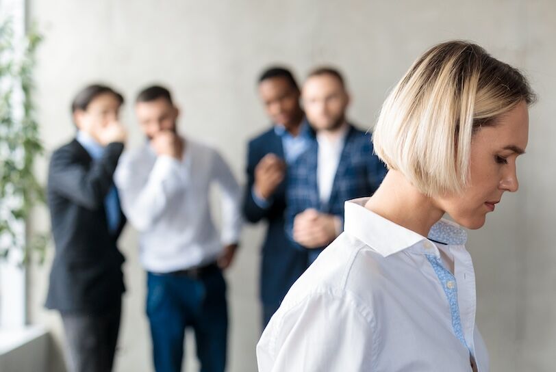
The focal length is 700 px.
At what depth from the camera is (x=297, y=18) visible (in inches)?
152

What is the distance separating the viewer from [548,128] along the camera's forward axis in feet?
12.5

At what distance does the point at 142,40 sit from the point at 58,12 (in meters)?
0.50

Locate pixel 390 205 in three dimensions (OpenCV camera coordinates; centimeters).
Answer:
(17, 3, 107)

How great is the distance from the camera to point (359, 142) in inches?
119

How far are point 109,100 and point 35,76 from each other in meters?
0.84

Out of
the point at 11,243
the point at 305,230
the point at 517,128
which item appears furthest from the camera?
the point at 11,243

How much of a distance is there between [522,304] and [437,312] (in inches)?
122

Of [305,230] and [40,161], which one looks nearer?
[305,230]

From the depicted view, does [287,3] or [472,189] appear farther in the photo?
[287,3]

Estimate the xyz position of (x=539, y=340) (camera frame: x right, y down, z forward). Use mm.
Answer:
(1447, 855, 3863)

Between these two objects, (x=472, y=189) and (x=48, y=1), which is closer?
(x=472, y=189)

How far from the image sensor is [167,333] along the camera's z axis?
332cm

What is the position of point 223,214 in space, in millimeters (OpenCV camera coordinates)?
(-296, 154, 3789)

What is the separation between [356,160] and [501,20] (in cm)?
142

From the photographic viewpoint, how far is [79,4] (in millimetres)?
3922

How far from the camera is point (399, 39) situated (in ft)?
12.6

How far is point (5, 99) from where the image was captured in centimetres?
352

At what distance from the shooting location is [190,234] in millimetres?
3406

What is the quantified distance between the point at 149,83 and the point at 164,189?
0.90 metres

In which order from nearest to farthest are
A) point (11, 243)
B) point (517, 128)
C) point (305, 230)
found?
1. point (517, 128)
2. point (305, 230)
3. point (11, 243)

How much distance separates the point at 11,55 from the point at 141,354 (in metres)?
1.83

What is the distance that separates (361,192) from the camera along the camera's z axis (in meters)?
2.97
